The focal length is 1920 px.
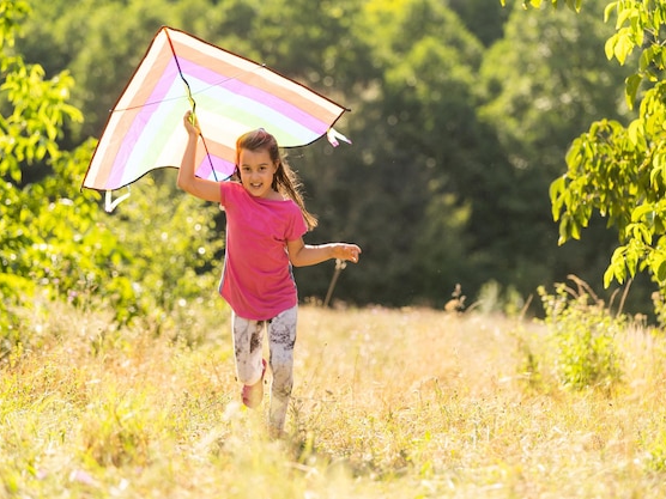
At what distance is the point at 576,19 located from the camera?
212 ft

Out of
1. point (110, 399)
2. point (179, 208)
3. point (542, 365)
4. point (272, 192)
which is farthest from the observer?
point (179, 208)

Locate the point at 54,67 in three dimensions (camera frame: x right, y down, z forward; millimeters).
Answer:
(-9542, -6238, 65765)

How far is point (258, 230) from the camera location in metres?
9.54

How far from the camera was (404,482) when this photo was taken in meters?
7.66

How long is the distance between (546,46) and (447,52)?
7.83m

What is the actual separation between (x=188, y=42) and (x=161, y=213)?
15.0m

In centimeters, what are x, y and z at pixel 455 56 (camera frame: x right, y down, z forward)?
(476, -748, 7442)

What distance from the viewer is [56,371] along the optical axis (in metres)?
11.5

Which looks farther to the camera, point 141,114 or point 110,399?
point 141,114

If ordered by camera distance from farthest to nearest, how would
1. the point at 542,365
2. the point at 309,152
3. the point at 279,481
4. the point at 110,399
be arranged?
the point at 309,152, the point at 542,365, the point at 110,399, the point at 279,481

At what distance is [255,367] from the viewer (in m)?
9.86

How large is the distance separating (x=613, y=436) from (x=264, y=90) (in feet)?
9.02

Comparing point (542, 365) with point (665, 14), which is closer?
point (665, 14)

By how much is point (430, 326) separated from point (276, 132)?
10.4 meters

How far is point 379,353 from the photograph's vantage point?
1733 centimetres

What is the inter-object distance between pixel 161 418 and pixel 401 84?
202 feet

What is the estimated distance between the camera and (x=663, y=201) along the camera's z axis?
11.1m

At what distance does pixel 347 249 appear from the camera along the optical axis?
373 inches

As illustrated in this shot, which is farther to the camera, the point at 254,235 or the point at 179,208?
the point at 179,208

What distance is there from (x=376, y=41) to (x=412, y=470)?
225 feet

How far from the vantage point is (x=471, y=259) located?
63.8 m

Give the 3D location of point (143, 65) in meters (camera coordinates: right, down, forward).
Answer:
(-0.99, -0.97, 10.04)
